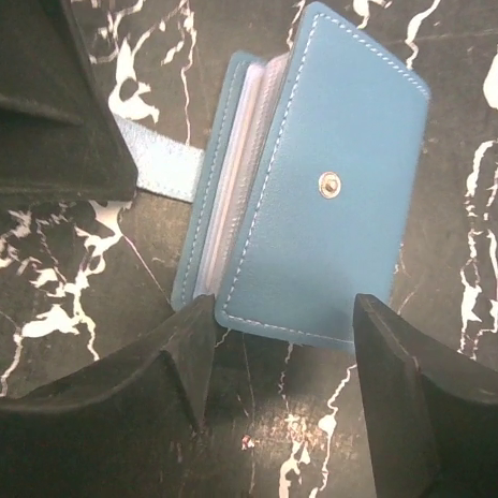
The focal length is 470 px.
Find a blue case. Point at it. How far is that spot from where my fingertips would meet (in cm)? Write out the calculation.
Where the fingertips would meet: pixel (284, 305), depth ≈ 14.9 cm
Blue case: pixel (317, 246), depth ≈ 15.0 cm
Ahead = object depth - fingertip depth = 15.0 - 14.9 = 0.1 cm
Right of the fingertips ≈ 1.0 cm
Down from the fingertips ≈ -1.9 cm
Distance = √(ahead² + right² + down²) = √(0.1² + 1.0² + (-1.9)²) = 2.1 cm
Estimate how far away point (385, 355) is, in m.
0.097
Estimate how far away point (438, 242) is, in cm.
20.0
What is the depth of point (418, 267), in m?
0.198
